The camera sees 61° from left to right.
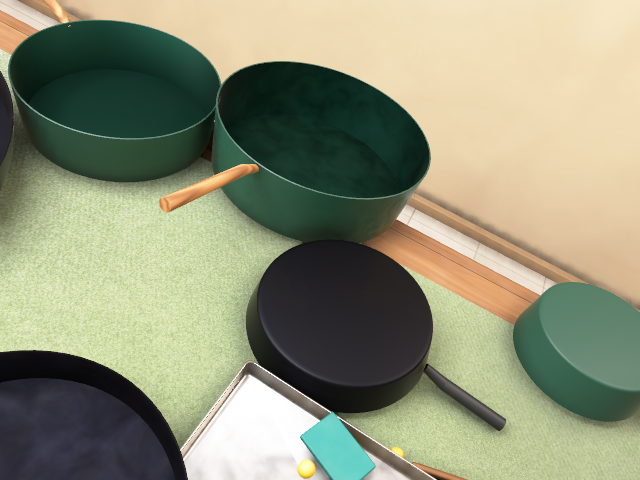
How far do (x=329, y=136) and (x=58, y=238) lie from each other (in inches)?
24.16

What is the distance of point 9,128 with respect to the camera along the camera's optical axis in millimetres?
889

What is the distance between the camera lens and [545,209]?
2096mm

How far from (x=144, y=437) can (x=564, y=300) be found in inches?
27.96

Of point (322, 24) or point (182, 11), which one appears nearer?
point (322, 24)

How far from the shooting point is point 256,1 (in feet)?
6.77

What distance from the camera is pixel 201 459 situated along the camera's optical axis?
69.2 centimetres

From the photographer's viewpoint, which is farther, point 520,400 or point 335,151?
point 335,151

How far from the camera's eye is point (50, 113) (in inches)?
40.15

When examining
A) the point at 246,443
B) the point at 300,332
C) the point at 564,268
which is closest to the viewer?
the point at 246,443

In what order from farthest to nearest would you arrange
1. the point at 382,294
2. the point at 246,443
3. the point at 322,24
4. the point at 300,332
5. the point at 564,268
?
1. the point at 564,268
2. the point at 322,24
3. the point at 382,294
4. the point at 300,332
5. the point at 246,443

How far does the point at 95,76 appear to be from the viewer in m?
1.12

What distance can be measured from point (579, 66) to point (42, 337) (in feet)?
5.59

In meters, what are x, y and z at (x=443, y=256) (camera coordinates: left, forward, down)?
(-0.242, 1.065, 0.032)

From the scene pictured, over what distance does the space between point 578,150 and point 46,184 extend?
169.8 centimetres

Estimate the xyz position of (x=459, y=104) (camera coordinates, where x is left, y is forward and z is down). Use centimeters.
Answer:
(-50.8, 197.9, -49.3)

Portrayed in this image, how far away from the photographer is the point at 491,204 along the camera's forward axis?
218.3cm

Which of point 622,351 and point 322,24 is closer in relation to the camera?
point 622,351

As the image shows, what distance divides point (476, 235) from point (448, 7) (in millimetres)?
898

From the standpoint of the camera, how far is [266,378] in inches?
30.38

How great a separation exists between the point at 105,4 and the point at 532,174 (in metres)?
1.93

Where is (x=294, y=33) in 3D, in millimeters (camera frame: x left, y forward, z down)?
(98, 2080, -790)

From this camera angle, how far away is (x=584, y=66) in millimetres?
1727
